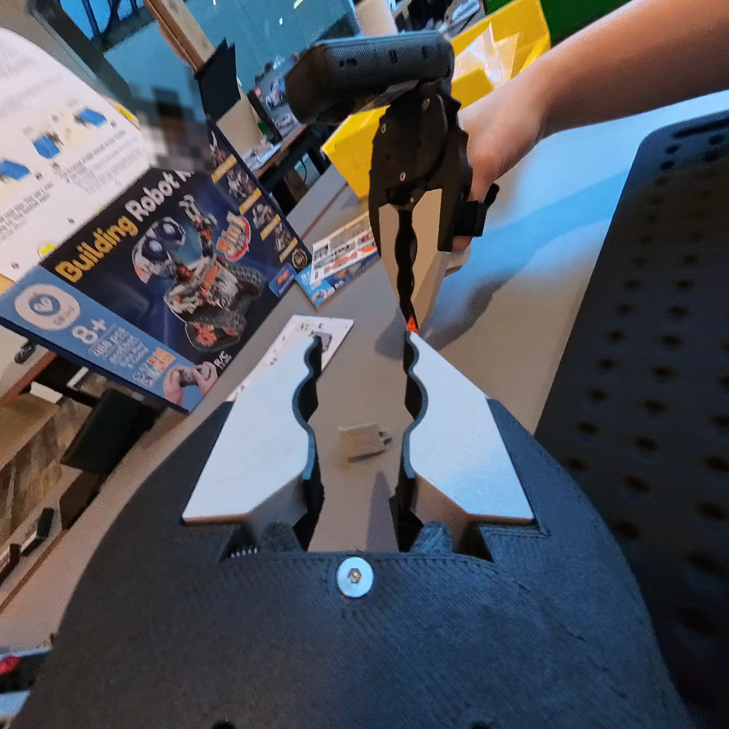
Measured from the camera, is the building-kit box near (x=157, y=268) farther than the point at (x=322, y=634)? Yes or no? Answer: yes
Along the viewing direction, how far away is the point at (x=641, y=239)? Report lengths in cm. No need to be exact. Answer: 21 cm
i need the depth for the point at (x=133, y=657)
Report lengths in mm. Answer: 42 mm
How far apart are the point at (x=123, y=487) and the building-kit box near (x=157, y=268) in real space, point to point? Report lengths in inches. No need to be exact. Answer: 12 in
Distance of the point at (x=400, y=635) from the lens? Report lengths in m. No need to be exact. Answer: 0.04 m
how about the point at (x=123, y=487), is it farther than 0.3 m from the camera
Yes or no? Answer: yes
